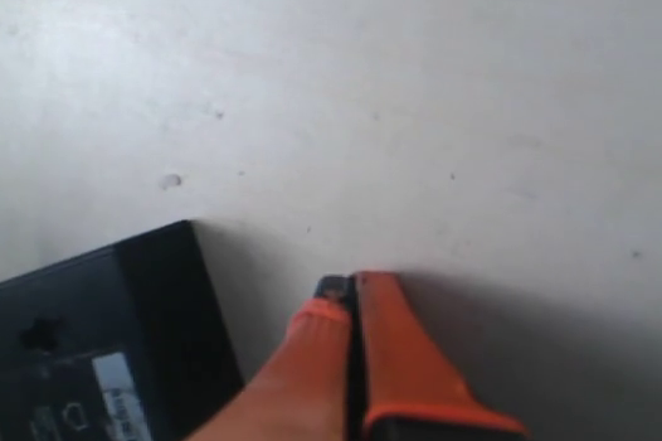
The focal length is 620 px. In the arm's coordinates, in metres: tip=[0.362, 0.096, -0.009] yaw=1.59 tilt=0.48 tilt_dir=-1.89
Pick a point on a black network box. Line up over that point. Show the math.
Black network box: pixel (103, 353)
Spot straight below the gripper: (372, 307)
Offset right in the picture: about -0.042 m
Offset up in the picture: about -0.007 m
Picture right, in the arm's axes = (cos(yaw), sin(yaw)) = (cos(1.59), sin(1.59)) = (-0.019, 1.000)
Picture up, in the arm's axes = (-sin(yaw), cos(yaw)) = (-1.000, -0.019)
Move = offset right * picture right + offset up * picture up = -0.042 * (-0.019, 1.000) + (-0.007) * (-1.000, -0.019) = (0.008, -0.042) m
New position = tip + move = (0.362, 0.096) + (0.008, -0.042) = (0.370, 0.054) m
Length of the move = sqrt(0.008^2 + (-0.042)^2) = 0.043 m
Lined up already (within 0.02 m)? 0.043 >= 0.02, so no
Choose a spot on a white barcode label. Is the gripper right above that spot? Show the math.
White barcode label: pixel (123, 406)
Spot straight below the gripper: (372, 307)
Offset right in the picture: about -0.037 m
Offset up in the picture: about -0.016 m
Picture right, in the arm's axes = (cos(yaw), sin(yaw)) = (cos(1.59), sin(1.59)) = (-0.019, 1.000)
Picture up, in the arm's axes = (-sin(yaw), cos(yaw)) = (-1.000, -0.019)
Move = offset right * picture right + offset up * picture up = -0.037 * (-0.019, 1.000) + (-0.016) * (-1.000, -0.019) = (0.017, -0.037) m
New position = tip + move = (0.362, 0.096) + (0.017, -0.037) = (0.379, 0.059) m
Length of the move = sqrt(0.017^2 + (-0.037)^2) = 0.041 m
Lined up (within 0.02 m)? 0.041 >= 0.02, so no
